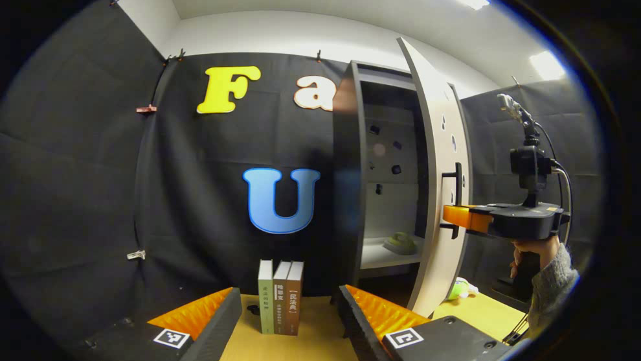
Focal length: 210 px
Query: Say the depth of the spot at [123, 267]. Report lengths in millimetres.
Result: The estimated depth of the spot at [123, 267] from the camera is 436 millimeters.
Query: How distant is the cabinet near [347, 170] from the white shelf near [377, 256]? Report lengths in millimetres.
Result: The segment joining the white shelf near [377, 256] and the cabinet near [347, 170] has a length of 305 millimeters.
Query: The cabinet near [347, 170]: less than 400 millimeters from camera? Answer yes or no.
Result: no
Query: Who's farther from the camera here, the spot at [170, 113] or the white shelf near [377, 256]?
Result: Of the spot at [170, 113] and the white shelf near [377, 256], the more remote from the camera is the spot at [170, 113].
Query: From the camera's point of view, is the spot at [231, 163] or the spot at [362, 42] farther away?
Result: Between the spot at [231, 163] and the spot at [362, 42], the one that lies farther from the camera is the spot at [362, 42].
